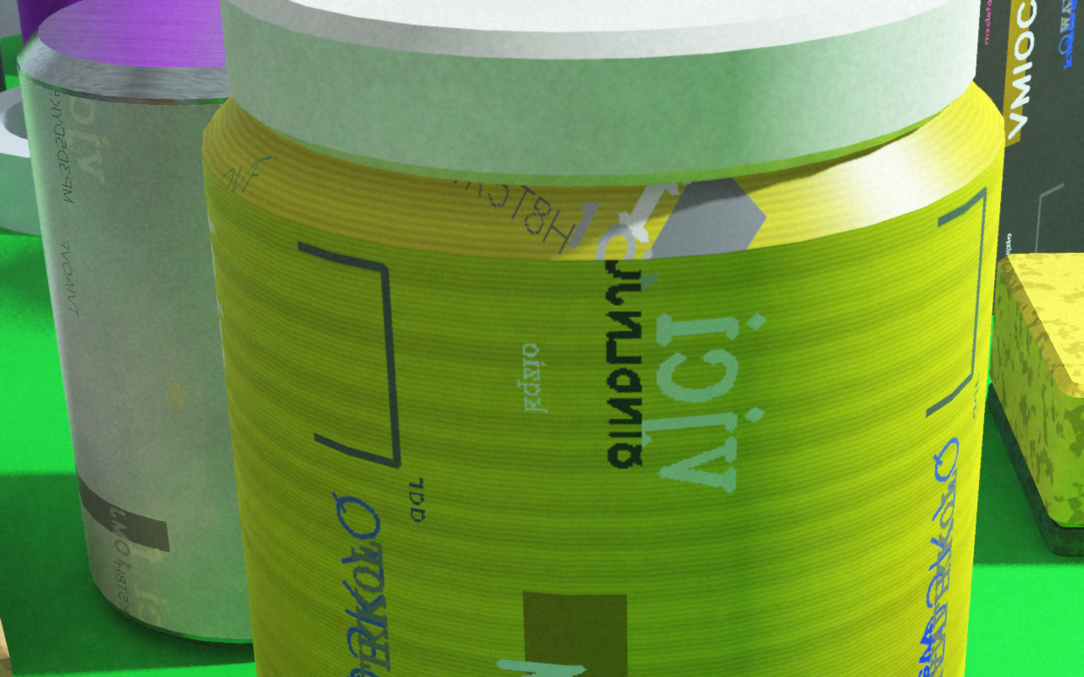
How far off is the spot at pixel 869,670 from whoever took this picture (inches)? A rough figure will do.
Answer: 8
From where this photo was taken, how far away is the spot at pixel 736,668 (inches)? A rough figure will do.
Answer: 8
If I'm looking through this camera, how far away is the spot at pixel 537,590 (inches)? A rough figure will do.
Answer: 7
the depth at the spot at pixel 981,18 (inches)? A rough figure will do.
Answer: 17
